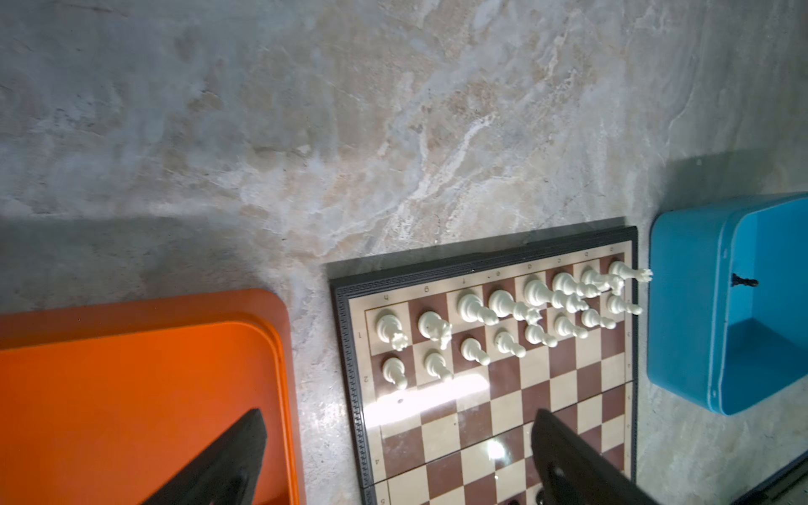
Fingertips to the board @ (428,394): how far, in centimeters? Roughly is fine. ~13 centimeters
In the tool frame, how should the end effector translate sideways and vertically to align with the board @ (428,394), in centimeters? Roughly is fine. 2 centimeters to the right, 10 centimeters down
